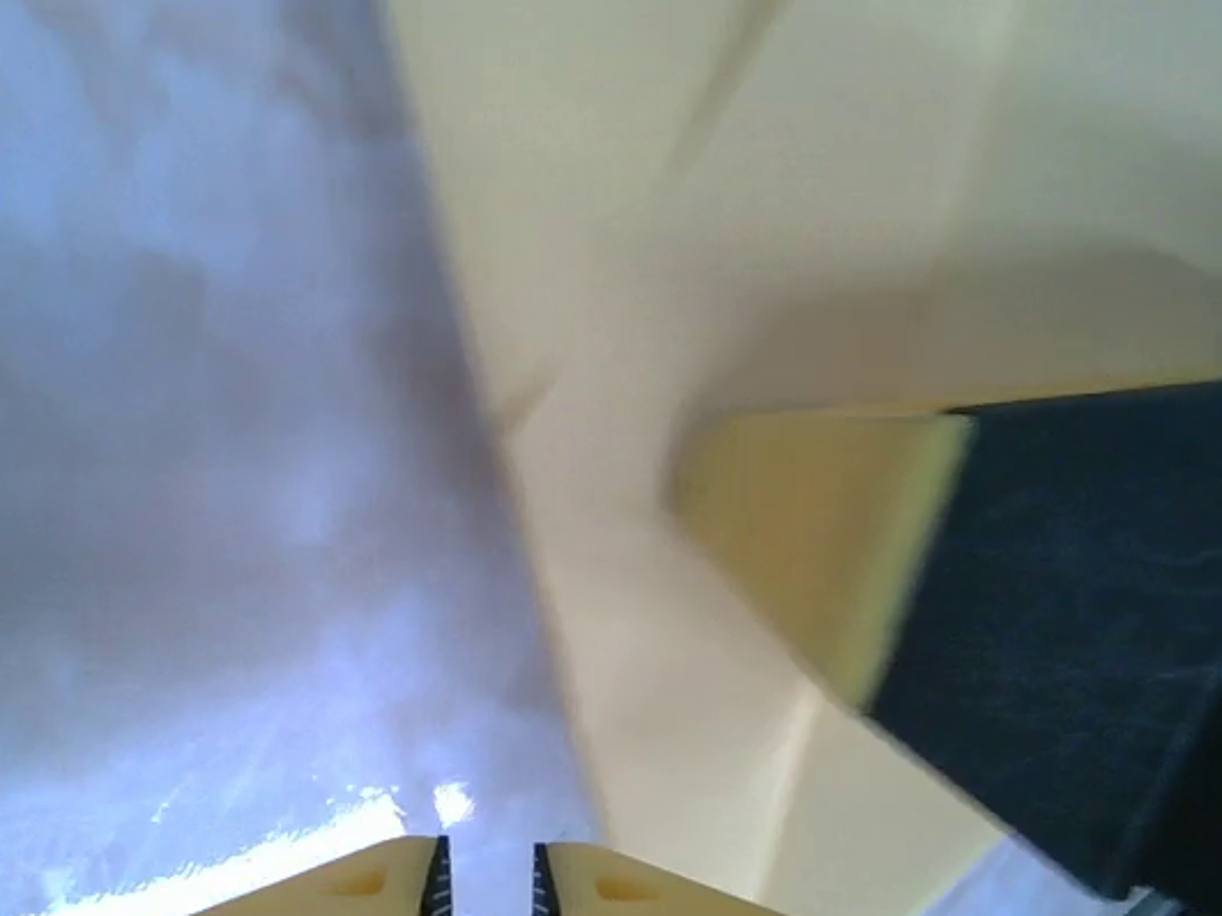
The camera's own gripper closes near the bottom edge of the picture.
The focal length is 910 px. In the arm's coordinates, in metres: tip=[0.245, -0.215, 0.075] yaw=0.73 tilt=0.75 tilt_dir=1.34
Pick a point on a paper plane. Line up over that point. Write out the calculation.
Paper plane: pixel (640, 270)
Spot straight below the gripper: (251, 748)
Gap right in the image ~ 0.081 m
Gap up in the image ~ 0.087 m
Image right, in the arm's axes = (cos(yaw), sin(yaw)) = (cos(0.73), sin(0.73)) = (0.745, 0.667)
Image up, in the arm's axes = (-sin(yaw), cos(yaw)) = (-0.667, 0.745)
Move = gap right * image right + gap up * image up = 0.081 * (0.745, 0.667) + 0.087 * (-0.667, 0.745) = (0.002, 0.119) m
Goal = tip + move = (0.245, -0.215) + (0.002, 0.119) = (0.247, -0.096) m
Length of the move = sqrt(0.002**2 + 0.119**2) = 0.119 m
Lined up before the move (within 0.02 m)? 0.119 >= 0.02, so no
